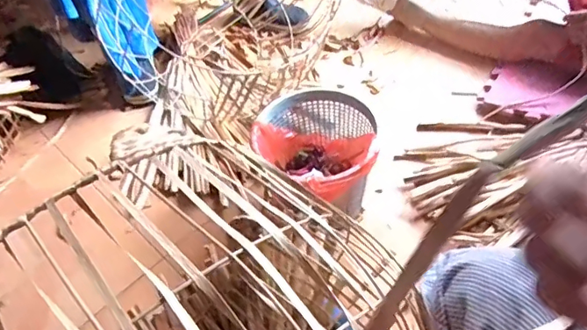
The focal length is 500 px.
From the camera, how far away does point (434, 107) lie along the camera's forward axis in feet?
4.156

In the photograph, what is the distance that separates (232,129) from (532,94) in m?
0.731

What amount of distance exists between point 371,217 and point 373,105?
361 mm

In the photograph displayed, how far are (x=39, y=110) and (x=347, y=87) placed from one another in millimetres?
795

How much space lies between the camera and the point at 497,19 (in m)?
1.532

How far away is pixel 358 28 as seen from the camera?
1.462 m

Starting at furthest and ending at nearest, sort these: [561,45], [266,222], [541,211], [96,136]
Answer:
[96,136], [561,45], [266,222], [541,211]

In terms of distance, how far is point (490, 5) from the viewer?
155.5 centimetres

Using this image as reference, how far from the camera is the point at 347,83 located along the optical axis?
134.2 cm

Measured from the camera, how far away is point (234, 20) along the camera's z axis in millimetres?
1535

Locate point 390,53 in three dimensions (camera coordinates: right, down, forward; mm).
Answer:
(266, -304, 1373)

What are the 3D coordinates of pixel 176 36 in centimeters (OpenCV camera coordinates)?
(-32.7, -36.0, 143.2)

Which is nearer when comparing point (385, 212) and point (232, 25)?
point (385, 212)

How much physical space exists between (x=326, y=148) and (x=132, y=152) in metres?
0.649

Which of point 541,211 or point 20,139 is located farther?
point 20,139

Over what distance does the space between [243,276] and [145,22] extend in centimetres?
81.4

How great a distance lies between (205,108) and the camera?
4.252ft

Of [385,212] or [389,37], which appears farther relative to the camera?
[389,37]

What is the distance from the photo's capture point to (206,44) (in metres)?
1.469

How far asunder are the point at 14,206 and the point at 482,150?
3.627 ft

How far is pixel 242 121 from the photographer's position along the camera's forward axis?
4.120ft

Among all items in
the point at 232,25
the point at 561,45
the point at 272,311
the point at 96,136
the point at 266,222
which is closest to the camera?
the point at 266,222

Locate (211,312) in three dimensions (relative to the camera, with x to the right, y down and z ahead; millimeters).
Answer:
(-137, 249, 837)
